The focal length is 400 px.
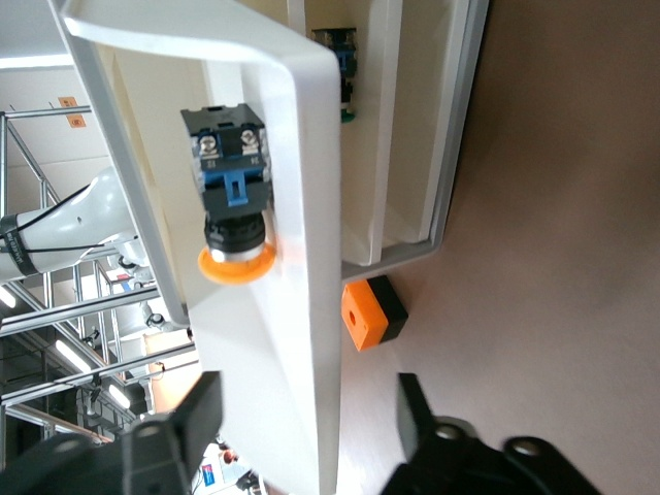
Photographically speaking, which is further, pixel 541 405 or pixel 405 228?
pixel 405 228

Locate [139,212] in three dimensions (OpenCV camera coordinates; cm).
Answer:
(-14.0, -2.8, 28.9)

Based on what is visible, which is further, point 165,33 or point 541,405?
point 541,405

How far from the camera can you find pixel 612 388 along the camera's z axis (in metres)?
0.288

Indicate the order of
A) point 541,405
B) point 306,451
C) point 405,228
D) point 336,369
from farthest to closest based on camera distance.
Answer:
point 405,228 → point 541,405 → point 306,451 → point 336,369

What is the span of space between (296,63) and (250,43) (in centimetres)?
1.3

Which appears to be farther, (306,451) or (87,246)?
(87,246)

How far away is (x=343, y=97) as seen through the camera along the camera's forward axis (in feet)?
1.189

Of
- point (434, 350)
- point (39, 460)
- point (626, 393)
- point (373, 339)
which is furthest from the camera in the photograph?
point (373, 339)

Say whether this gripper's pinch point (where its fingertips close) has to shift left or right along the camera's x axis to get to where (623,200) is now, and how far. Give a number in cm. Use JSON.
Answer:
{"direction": "right", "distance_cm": 19.4}

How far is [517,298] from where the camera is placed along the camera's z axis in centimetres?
35.6

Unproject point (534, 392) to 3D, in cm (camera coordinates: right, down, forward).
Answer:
(18.3, 12.8, 36.1)

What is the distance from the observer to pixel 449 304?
18.02 inches

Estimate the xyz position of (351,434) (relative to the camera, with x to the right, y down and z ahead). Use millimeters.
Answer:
(44, 448, 975)

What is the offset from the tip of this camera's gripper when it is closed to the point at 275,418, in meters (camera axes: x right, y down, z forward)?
(-0.029, 0.052, 0.110)

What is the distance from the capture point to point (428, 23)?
33.1 cm

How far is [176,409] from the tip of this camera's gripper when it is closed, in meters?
0.057

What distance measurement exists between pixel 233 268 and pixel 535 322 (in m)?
0.279

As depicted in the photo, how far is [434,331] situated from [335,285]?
0.392 m

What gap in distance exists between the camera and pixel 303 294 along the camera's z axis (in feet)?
0.475

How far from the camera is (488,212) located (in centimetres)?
36.6

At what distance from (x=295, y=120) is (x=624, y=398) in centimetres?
31.2

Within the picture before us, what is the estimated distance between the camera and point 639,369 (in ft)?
0.872

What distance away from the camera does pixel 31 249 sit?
653 mm

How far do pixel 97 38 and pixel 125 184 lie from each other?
0.177 m

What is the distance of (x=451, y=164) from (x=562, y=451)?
27.4cm

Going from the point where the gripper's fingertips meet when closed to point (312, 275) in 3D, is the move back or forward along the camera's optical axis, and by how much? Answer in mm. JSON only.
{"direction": "back", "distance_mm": 31}
